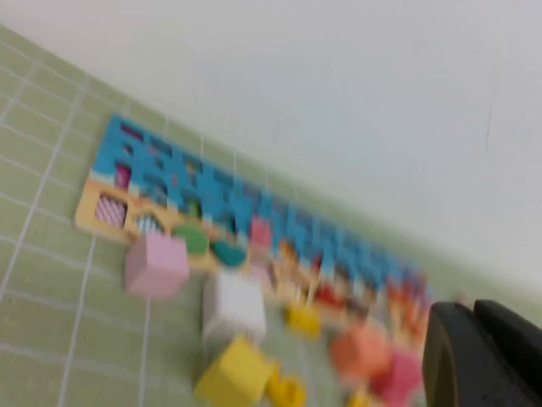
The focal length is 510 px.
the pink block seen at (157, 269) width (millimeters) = 47
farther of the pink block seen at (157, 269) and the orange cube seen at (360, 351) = orange cube
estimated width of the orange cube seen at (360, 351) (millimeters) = 54
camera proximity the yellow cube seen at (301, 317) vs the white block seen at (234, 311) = white block
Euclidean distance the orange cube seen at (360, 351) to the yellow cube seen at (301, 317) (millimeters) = 60
